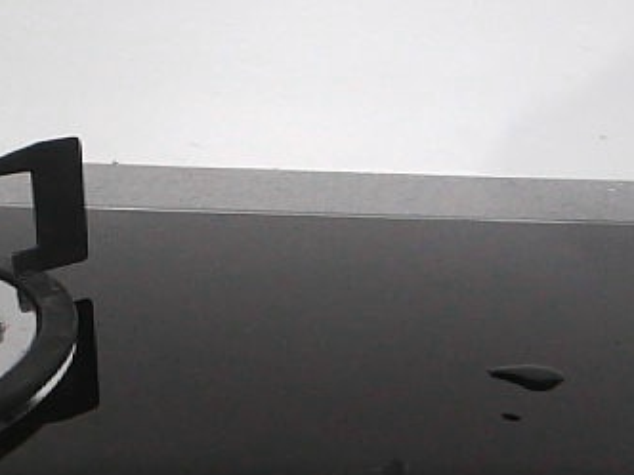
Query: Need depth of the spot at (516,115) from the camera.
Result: 54.4 cm
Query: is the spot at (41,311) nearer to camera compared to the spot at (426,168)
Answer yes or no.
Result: yes
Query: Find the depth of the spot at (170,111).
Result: 54.8 cm
